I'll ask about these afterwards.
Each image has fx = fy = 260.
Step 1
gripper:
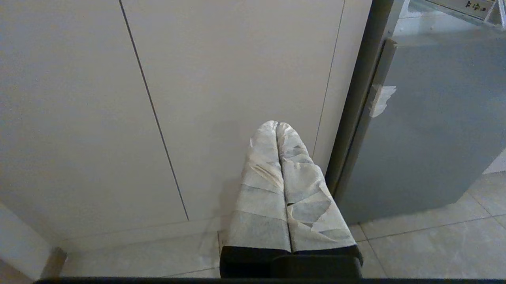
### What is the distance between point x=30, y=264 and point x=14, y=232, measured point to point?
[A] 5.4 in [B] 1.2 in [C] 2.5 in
A

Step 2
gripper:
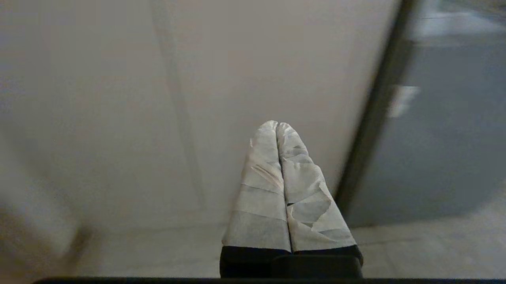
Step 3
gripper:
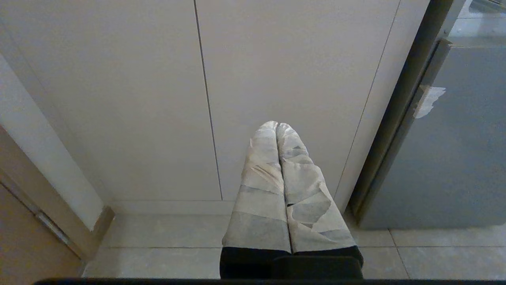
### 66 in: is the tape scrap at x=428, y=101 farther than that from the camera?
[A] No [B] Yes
A

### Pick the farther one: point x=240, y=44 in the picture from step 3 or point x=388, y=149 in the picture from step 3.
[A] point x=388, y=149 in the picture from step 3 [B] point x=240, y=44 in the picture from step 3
A

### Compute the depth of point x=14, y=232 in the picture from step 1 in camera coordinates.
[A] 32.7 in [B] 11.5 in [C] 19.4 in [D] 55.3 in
A

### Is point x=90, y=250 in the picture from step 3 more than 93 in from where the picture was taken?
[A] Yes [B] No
B

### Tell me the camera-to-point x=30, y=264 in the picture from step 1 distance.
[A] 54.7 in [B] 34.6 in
B

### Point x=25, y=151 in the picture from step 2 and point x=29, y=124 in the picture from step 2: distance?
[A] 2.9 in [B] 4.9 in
B

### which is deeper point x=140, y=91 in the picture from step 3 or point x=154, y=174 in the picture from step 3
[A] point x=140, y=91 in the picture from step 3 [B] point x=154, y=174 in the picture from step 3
B

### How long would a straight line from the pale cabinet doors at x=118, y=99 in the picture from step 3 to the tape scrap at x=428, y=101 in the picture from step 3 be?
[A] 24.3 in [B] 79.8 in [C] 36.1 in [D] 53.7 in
C

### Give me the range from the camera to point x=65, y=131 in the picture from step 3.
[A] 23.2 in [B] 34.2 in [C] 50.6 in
B

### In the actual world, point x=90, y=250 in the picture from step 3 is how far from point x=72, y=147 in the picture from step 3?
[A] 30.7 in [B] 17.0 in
B

